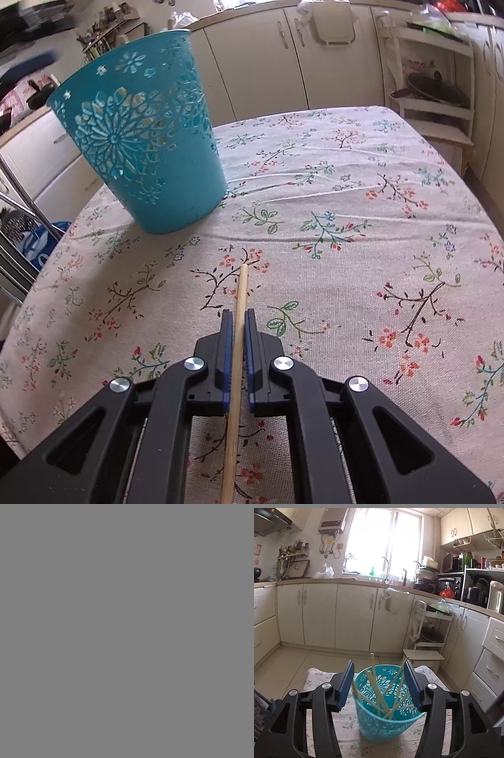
The distance between the lens and the cloth at [354, 233] is 0.15 m.
Between the blue bag at [40, 248] and point [104, 126], the nearer to the camera turns out to be point [104, 126].
Looking at point [92, 86] and point [163, 274], what sits nearer the lens is point [92, 86].
Point [165, 379] lies at roughly 0.06 m from the camera.
Of point [150, 325] and point [45, 177], the one in front from the camera's view is point [150, 325].
Point [172, 297] has a depth from the camera of 0.16 m.
